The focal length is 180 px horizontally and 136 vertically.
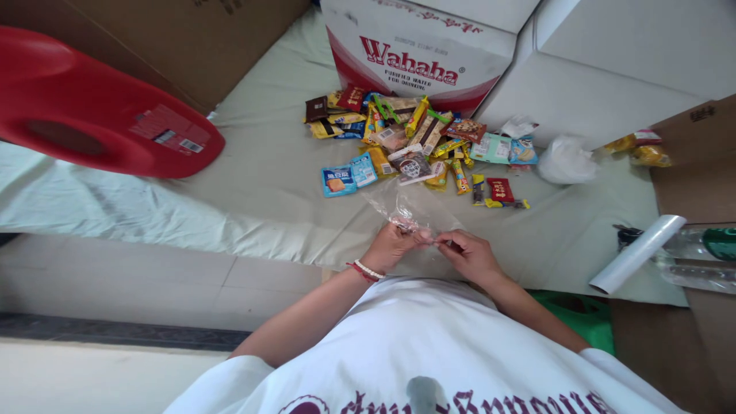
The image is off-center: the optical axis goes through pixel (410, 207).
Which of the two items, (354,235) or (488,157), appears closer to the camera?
(354,235)

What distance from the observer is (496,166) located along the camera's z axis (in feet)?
1.55

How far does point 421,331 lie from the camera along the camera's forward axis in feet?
0.66

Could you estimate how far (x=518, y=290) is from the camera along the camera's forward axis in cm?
28.0

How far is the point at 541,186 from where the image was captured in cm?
47.2

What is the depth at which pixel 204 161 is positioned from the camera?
1.177 feet

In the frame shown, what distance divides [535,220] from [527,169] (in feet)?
0.60

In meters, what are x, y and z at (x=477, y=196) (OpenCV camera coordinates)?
(0.157, -0.034, 0.426)

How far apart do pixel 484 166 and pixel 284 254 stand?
1.677 feet

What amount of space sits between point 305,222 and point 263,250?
0.323ft

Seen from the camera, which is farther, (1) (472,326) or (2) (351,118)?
(2) (351,118)

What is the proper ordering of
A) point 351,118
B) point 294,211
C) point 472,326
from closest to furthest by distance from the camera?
point 472,326, point 294,211, point 351,118

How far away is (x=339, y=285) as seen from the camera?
26.4 cm

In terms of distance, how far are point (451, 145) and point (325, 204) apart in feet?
1.06

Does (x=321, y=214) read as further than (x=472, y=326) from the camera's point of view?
Yes

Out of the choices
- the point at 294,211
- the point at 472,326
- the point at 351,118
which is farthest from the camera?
the point at 351,118

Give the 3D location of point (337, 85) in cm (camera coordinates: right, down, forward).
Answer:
(-18.6, -41.1, 46.3)

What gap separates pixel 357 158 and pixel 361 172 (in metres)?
0.04

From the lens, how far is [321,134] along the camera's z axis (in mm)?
398

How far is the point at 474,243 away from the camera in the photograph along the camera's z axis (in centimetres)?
28.8

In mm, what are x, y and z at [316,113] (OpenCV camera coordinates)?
(-209, -275, 403)

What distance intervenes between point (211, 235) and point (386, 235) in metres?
0.33

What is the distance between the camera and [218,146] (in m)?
0.37
